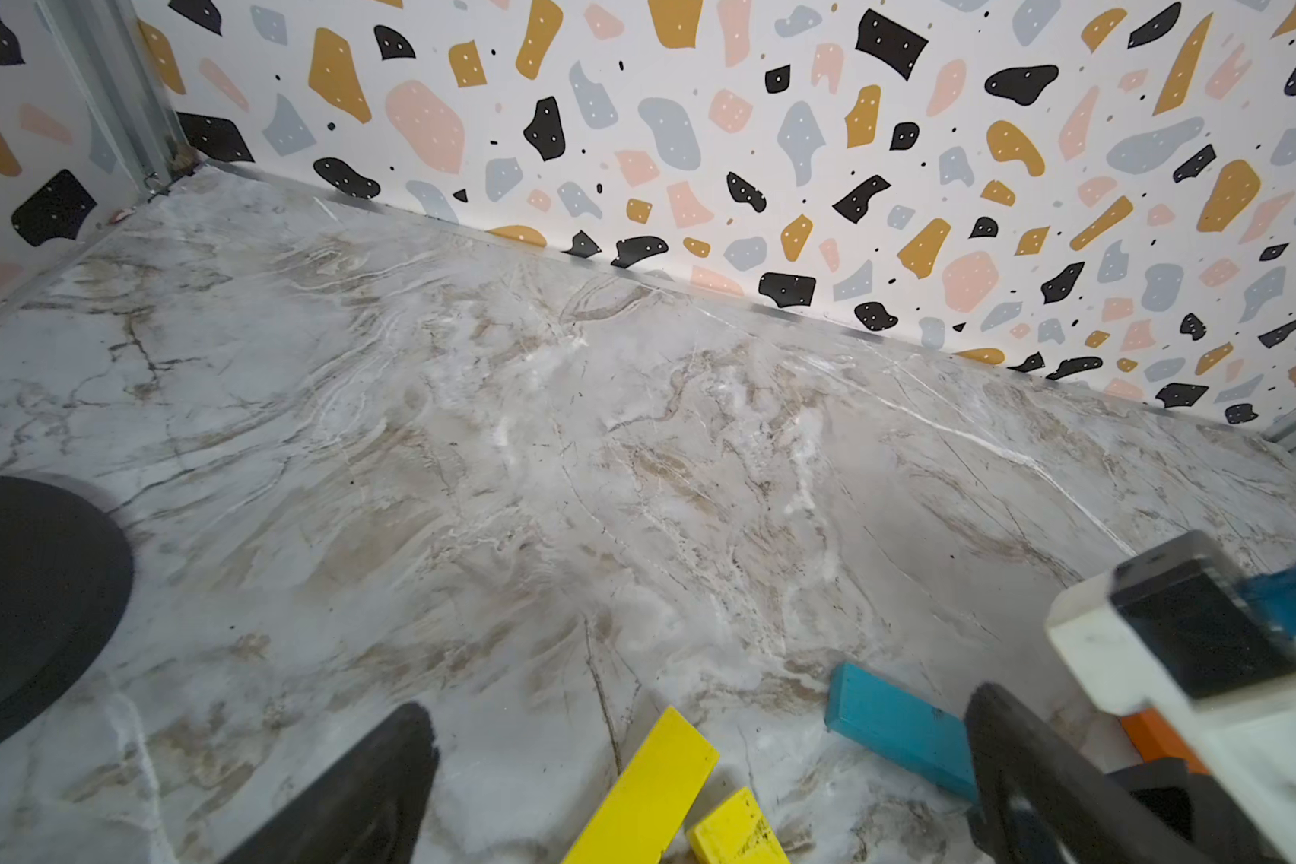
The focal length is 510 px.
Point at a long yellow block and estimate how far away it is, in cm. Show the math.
Pixel: (631, 829)
Endpoints: (612, 788), (676, 831)
Size in pixels = sqrt((676 - 612)**2 + (831 - 788)**2) = 77 px
Actual size ~ 3.0 cm
Distance = focal length * actual size / size in pixels = 510 * 3.0 / 77 = 19.9 cm
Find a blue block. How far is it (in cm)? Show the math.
Pixel: (890, 722)
Endpoints: (893, 761), (923, 701)
Size in pixels = sqrt((923 - 893)**2 + (761 - 701)**2) = 67 px
Actual size ~ 3.2 cm
Distance = focal length * actual size / size in pixels = 510 * 3.2 / 67 = 24.4 cm
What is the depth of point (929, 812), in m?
0.248
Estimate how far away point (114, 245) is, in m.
0.322
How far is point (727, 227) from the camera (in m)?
0.461
